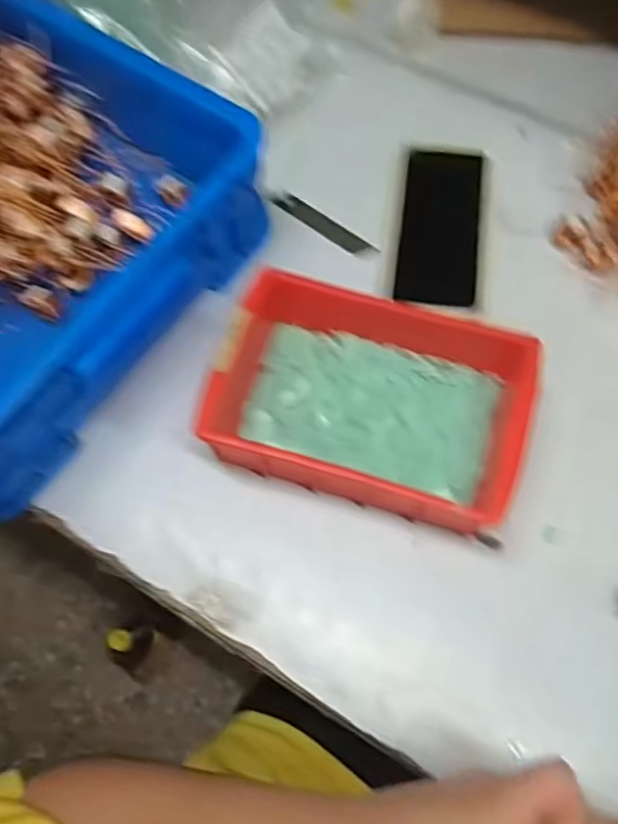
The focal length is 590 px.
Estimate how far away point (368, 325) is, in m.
0.376
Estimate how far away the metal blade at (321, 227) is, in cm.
49.8
